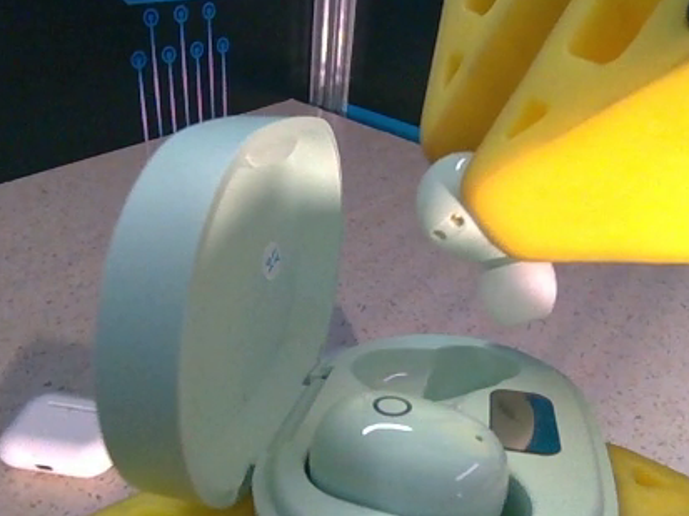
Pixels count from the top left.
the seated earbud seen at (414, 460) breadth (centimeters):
1.2
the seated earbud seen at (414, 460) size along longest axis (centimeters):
2.0
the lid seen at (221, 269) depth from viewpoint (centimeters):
5.8
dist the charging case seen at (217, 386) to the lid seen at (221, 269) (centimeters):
1.1
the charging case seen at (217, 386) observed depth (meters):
0.060
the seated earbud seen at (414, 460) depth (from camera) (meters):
0.062
